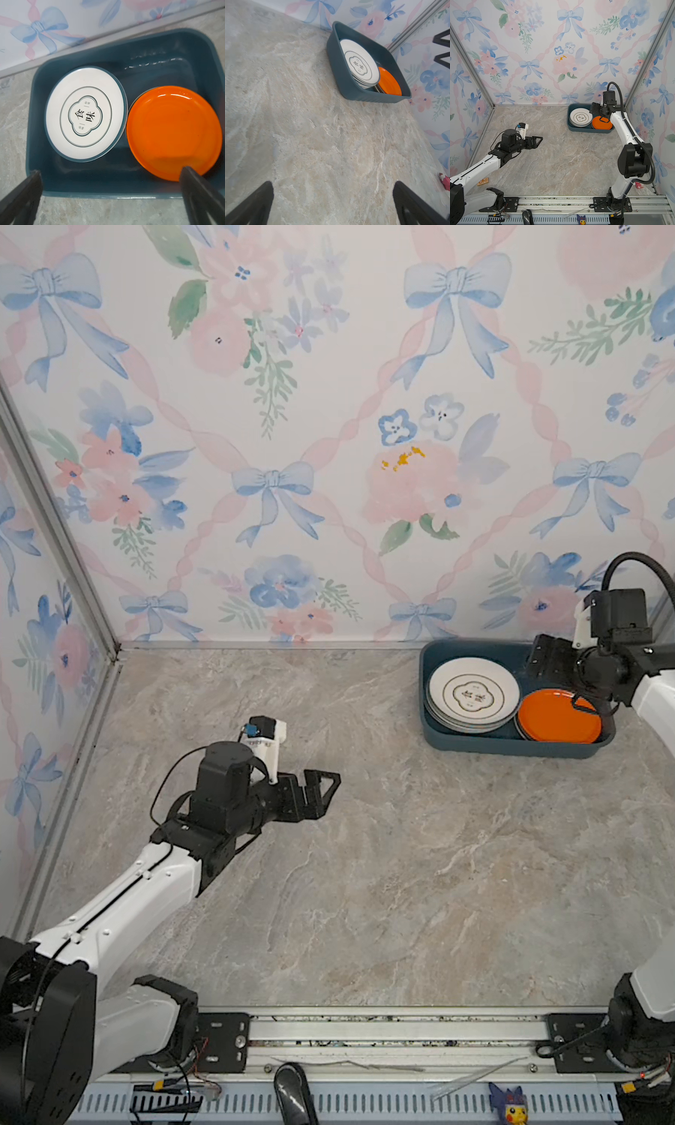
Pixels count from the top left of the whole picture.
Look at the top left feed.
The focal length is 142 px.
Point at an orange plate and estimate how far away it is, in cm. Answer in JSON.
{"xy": [173, 132], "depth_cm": 25.6}
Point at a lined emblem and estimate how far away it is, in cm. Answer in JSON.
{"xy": [84, 116], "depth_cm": 30.4}
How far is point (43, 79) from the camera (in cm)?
32.2
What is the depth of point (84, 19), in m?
0.34
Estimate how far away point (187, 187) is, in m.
0.09
